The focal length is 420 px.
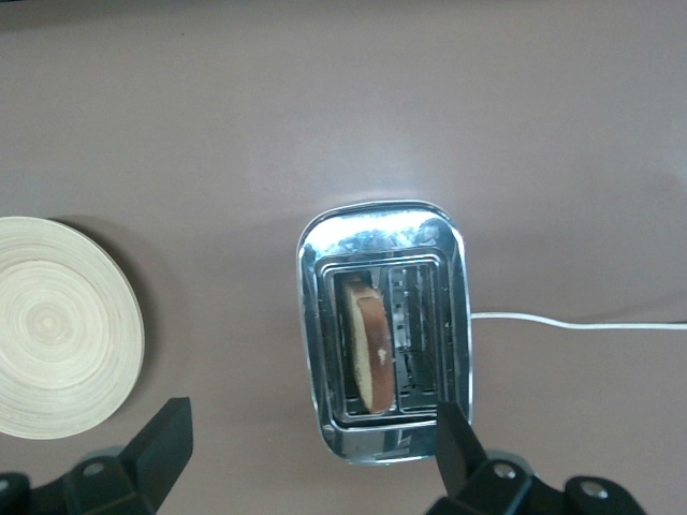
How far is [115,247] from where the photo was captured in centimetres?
56.6

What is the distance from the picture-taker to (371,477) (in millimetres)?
599

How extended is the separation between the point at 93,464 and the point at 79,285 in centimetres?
53.9

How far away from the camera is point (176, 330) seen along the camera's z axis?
579 millimetres

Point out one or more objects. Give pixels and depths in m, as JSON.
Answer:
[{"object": "toaster", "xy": [380, 445], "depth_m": 0.396}]

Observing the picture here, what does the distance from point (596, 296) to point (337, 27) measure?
0.49 metres

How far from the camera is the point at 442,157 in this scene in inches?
21.04

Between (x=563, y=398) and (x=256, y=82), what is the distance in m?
0.59

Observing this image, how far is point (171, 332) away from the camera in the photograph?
0.58m

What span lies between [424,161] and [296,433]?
1.371 feet

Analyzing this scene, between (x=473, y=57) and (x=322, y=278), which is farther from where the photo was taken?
(x=473, y=57)

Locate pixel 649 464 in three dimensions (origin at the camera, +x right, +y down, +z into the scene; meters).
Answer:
(0.429, 0.290, 0.582)

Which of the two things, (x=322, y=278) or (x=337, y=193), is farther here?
(x=337, y=193)

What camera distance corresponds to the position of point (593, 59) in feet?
1.68

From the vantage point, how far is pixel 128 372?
0.55 meters

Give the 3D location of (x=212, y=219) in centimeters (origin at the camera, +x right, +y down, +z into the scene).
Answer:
(-18.0, -5.3, 55.5)

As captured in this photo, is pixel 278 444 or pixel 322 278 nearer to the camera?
pixel 322 278

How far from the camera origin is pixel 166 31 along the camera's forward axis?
1.723 feet
